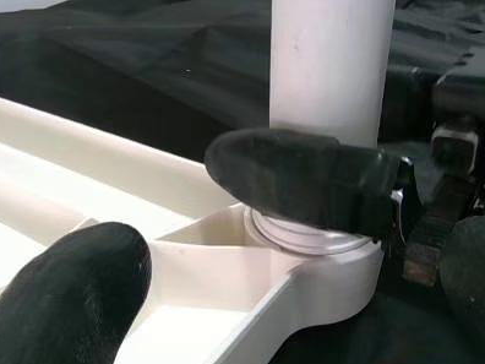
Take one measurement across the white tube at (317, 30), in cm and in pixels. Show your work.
Physical span: about 3.7 cm
Endpoints: (272, 29), (389, 34)
Span in pixels = sqrt((389 - 272)^2 + (34 - 29)^2) = 117 px
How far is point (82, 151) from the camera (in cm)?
25.7
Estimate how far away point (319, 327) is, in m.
0.194
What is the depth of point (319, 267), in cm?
17.4
